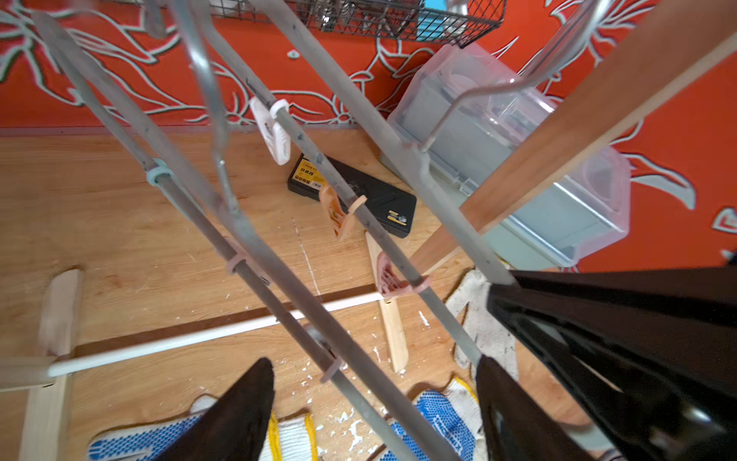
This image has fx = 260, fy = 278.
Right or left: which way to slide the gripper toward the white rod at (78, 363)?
Left.
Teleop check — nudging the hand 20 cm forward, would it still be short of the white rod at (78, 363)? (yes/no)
No.
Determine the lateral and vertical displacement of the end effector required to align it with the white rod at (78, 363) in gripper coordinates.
34.1 cm to the left, 18.3 cm down.
